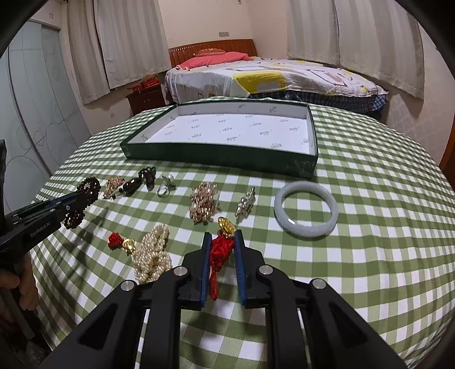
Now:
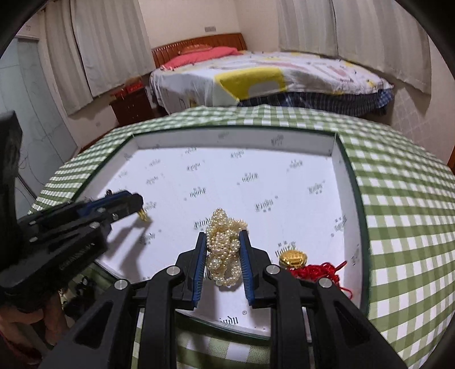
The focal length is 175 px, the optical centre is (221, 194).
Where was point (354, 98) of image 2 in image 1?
[347, 100]
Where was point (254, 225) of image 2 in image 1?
[259, 139]
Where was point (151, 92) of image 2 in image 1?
[165, 90]
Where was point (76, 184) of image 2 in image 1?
[122, 137]
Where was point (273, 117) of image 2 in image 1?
hidden
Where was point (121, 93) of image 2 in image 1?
[138, 87]
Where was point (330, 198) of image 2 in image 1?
[302, 133]
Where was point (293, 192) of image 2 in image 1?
[281, 130]
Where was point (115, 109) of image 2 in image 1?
[131, 102]
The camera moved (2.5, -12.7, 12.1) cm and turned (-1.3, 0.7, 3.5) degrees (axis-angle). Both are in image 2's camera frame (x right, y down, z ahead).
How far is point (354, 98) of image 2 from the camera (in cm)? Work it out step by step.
In image 1: (347, 100)
Lens distortion: too large to triangulate
Estimated depth ≈ 56.1 cm
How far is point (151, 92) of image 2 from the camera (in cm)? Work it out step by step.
In image 1: (165, 90)
Lens distortion: too large to triangulate
Estimated depth ≈ 187.7 cm
